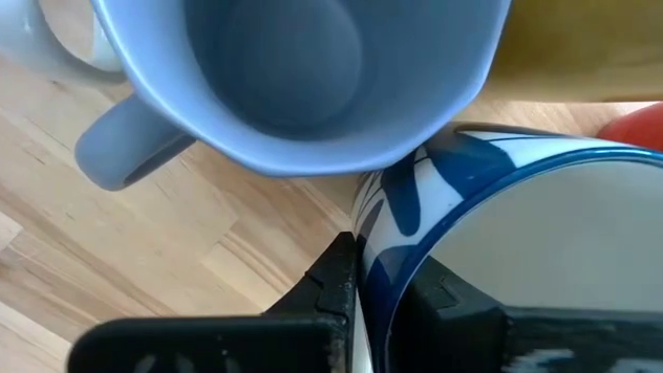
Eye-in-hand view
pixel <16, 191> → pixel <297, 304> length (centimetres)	21.7
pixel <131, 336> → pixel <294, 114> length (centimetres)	14.8
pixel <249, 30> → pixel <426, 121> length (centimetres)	11.8
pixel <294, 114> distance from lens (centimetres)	17.3
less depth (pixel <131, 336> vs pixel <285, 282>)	pixel <131, 336>
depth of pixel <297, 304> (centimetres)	6.2
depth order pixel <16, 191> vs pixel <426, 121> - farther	pixel <16, 191>
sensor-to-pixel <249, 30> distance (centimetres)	16.3
